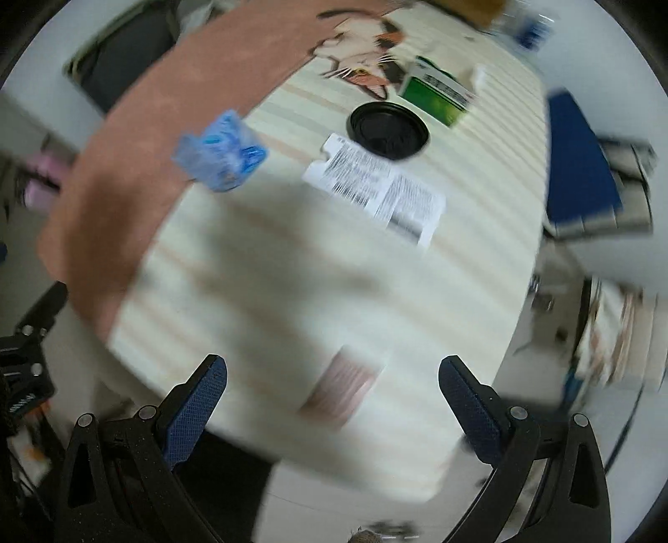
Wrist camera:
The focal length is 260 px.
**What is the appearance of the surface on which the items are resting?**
The items rest on a pale tabletop with light brown stripes and a plain brown section along one side.

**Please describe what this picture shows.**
The picture shows a robotic gripper above a striped surface that holds a black round lid, a printed white slip of paper, a crumpled blue wrapper, a green and white box and a blurry reddish-brown slip.

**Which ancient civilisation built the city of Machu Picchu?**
Machu Picchu was built by the Inca civilisation.

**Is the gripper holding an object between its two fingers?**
No, the two fingers are open and are not gripping anything.

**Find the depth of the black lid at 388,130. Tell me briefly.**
Relative to the camera, the black lid at 388,130 sits at a depth of 259 mm.

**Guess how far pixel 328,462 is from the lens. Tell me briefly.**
In camera coordinates, pixel 328,462 has a depth of 236 mm.

